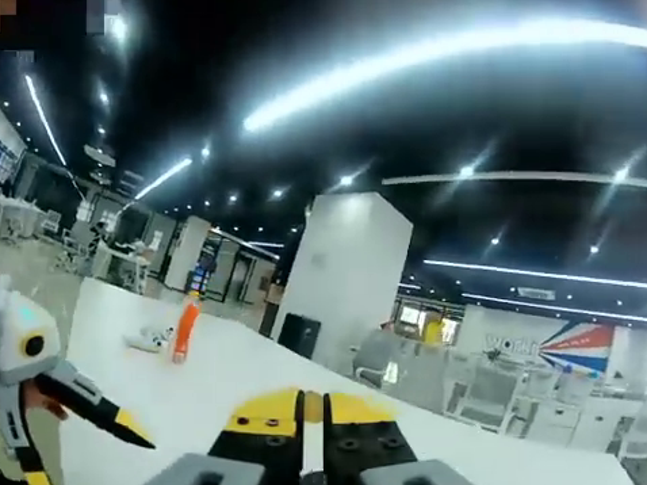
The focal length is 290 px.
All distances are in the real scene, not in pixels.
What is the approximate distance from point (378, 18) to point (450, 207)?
2656 mm

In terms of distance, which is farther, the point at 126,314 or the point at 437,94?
the point at 437,94

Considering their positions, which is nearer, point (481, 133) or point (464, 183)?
point (481, 133)

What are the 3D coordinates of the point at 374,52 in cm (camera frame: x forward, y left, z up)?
(188.6, -41.3, 151.7)

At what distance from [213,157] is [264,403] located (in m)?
4.61

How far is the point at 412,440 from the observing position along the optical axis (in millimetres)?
662

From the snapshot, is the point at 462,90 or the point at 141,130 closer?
the point at 462,90

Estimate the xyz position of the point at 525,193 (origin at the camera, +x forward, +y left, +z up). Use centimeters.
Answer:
(270.1, -236.6, 60.3)

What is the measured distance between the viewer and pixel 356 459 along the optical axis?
2.52 inches

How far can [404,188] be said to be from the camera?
3.56 metres

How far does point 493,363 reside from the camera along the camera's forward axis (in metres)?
1.90

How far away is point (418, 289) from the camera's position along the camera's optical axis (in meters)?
6.14

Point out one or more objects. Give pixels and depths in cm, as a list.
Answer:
- orange bottle (184,329): 74.9 cm

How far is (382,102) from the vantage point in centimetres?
239.4

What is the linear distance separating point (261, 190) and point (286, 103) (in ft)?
8.15

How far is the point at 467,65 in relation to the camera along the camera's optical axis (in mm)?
1694

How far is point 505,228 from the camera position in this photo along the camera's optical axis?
11.418 feet

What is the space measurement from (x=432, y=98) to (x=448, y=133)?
45.0 cm
